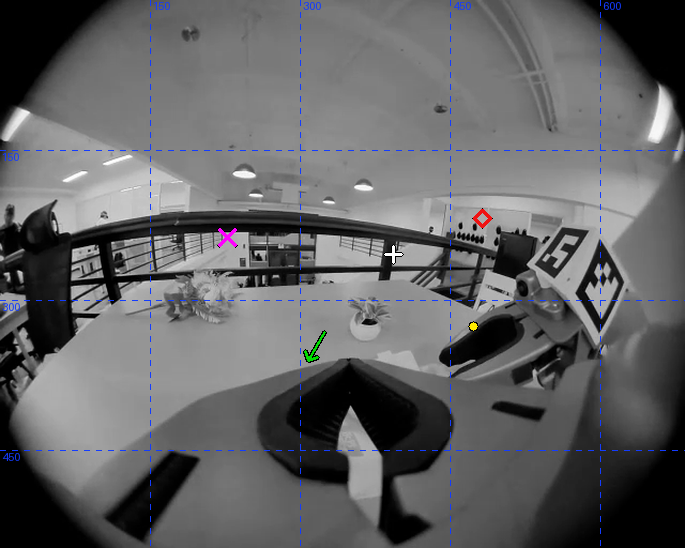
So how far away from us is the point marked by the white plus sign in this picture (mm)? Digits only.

873

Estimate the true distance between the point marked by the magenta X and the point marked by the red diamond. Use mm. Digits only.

8786

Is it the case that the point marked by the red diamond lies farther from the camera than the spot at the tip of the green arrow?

Yep

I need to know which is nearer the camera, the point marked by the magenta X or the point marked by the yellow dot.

point marked by the yellow dot

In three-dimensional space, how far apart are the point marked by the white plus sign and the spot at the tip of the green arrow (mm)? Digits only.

760

